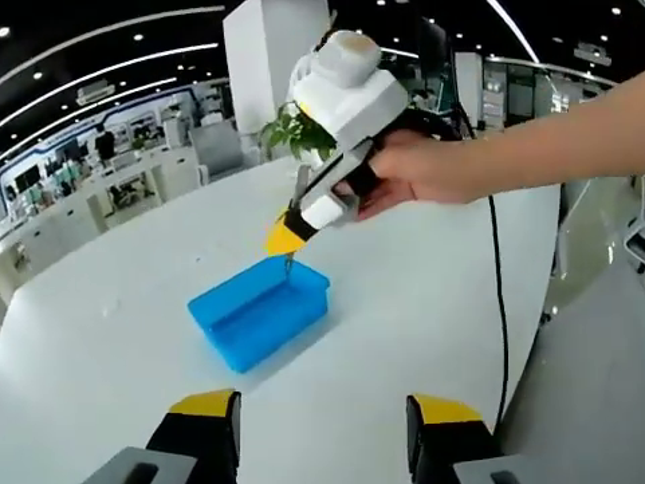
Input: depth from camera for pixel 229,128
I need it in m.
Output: 2.395 metres.
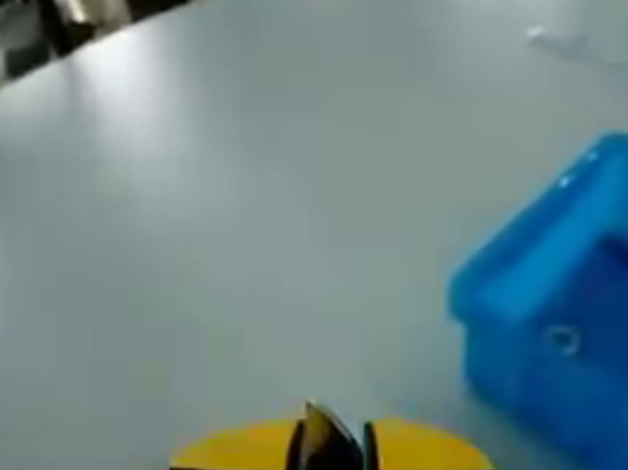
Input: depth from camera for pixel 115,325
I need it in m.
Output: 0.234 metres.
